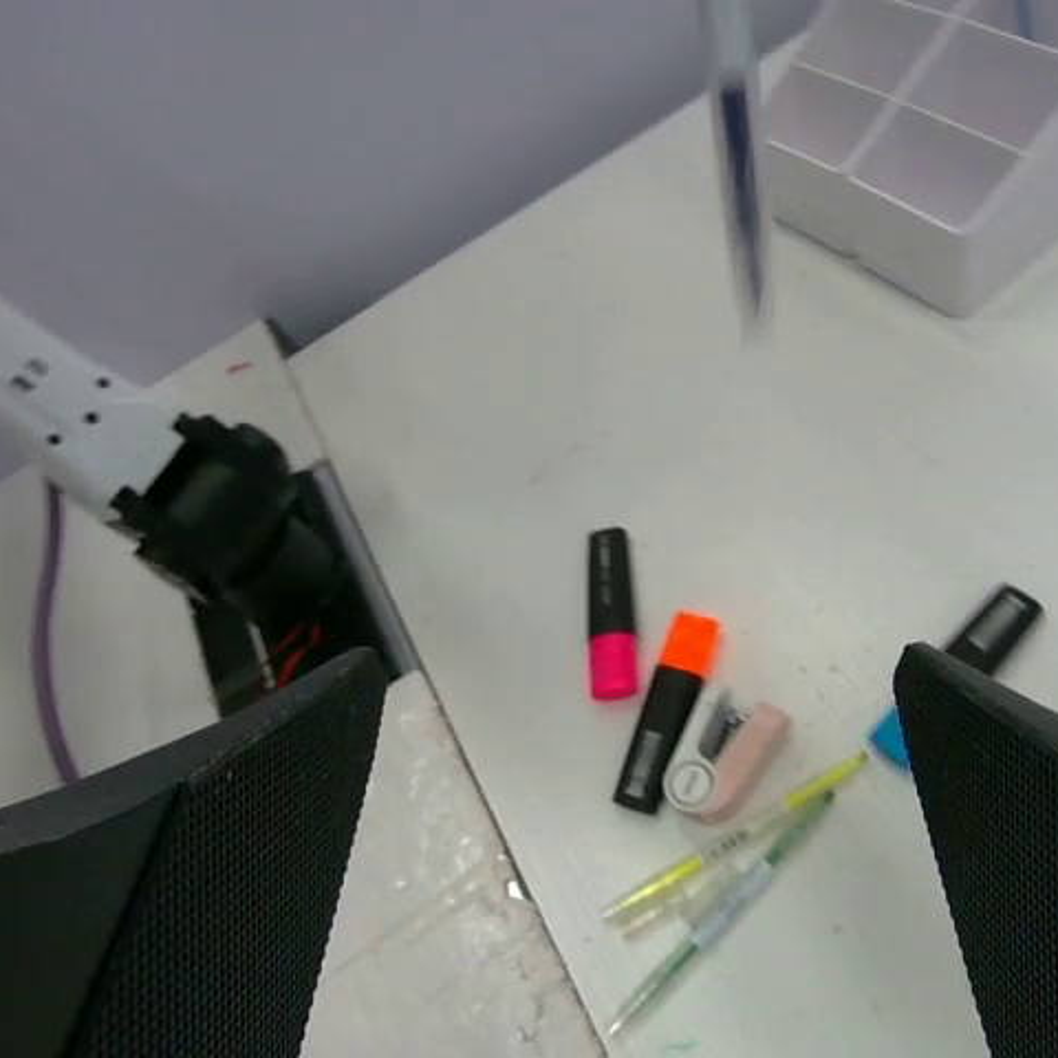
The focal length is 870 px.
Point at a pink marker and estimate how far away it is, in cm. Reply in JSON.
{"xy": [613, 644], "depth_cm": 46.4}
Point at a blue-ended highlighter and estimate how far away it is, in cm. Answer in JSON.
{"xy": [1006, 618], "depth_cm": 41.5}
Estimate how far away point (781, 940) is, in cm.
38.1
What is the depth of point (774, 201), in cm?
61.2
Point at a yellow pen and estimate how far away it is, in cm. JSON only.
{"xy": [662, 882], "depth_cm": 40.5}
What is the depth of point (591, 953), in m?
0.400
